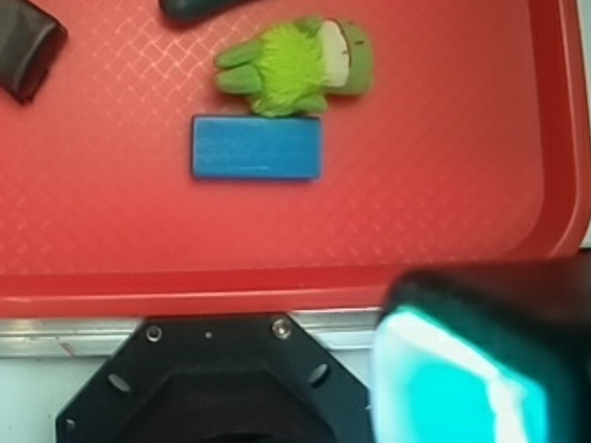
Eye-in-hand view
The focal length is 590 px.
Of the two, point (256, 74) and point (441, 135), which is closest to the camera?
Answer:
Point (256, 74).
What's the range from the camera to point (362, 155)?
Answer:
30.2 centimeters.
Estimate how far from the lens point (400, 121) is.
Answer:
30.6 centimeters.
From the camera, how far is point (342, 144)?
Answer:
30.0 centimeters.
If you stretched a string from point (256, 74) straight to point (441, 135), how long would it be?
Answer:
10.4 centimeters.
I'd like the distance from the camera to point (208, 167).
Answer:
27.3 centimeters.
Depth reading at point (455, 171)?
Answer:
31.4 centimeters.
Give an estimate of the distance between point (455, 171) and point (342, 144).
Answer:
5.9 centimeters.
